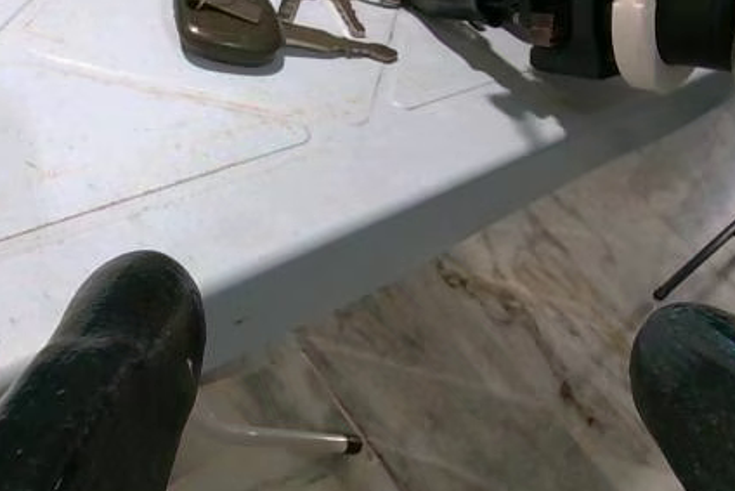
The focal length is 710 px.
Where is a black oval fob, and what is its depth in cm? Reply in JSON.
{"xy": [236, 28], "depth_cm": 21.4}
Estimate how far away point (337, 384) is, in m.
1.00
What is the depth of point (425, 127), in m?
0.23
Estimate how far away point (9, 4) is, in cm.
20.0
